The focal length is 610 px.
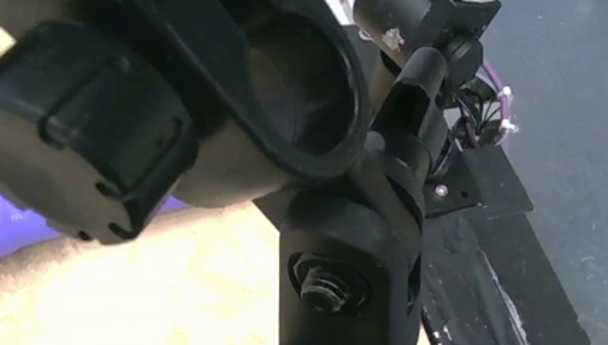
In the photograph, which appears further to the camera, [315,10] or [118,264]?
[118,264]

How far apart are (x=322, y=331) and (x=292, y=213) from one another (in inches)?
0.78

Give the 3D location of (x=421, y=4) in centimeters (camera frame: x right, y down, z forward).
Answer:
(7.3, -10.2, 37.8)

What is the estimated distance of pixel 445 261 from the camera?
0.436m

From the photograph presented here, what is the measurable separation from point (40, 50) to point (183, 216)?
0.374 meters

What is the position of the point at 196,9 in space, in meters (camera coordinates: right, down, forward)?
(-0.011, -0.018, 0.071)

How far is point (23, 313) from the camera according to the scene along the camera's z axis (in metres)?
0.384

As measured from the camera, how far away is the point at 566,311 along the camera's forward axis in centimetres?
42.2

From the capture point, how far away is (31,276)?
39.8cm

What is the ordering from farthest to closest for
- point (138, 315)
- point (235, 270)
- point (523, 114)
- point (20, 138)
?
point (523, 114), point (235, 270), point (138, 315), point (20, 138)

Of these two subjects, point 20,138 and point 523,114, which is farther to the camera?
point 523,114

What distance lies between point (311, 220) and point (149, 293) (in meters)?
0.341

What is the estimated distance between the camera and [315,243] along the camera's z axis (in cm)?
8.1

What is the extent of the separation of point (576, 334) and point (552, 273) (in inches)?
1.96

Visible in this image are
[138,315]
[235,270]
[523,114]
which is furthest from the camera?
[523,114]

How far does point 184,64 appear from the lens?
70 mm

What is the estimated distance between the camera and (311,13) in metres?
0.077

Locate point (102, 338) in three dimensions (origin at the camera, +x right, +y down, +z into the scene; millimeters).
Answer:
(-120, 101, 379)

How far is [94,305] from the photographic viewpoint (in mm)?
391

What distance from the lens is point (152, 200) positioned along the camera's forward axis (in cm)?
7.0

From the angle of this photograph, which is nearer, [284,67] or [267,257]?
[284,67]

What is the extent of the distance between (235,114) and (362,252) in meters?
0.024
